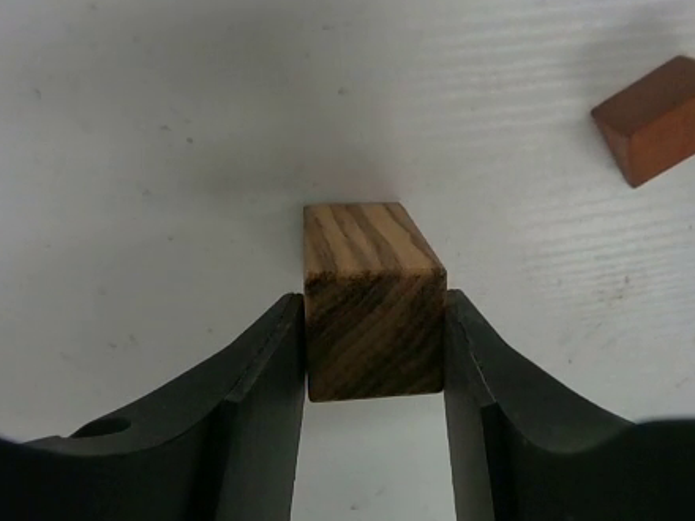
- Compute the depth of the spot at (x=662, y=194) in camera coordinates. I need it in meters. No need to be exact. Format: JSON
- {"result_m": 0.18}
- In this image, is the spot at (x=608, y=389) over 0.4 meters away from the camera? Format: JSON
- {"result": false}
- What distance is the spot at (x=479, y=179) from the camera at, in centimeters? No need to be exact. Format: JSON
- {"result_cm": 18}
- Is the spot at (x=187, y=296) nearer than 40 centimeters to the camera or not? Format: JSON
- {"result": true}
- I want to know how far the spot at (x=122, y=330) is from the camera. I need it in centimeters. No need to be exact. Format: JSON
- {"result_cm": 21}
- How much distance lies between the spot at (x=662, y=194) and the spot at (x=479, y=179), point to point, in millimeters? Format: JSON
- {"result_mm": 57}
